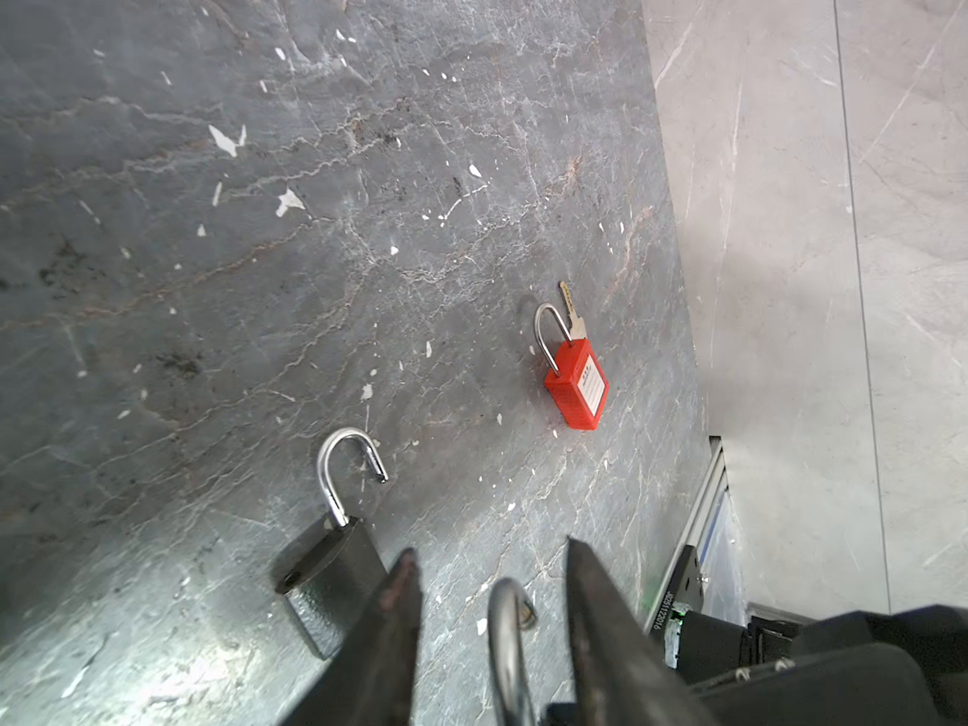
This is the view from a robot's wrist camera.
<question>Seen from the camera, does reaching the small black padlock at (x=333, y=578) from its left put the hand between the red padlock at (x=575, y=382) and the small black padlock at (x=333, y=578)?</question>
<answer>no</answer>
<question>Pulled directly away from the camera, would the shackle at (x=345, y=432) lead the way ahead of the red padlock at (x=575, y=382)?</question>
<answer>no</answer>
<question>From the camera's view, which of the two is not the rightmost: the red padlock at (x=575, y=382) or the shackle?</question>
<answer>the shackle</answer>
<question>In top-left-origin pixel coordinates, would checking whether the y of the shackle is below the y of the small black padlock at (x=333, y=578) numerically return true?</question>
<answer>yes</answer>
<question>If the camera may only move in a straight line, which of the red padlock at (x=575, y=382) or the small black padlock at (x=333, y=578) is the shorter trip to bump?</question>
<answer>the small black padlock</answer>
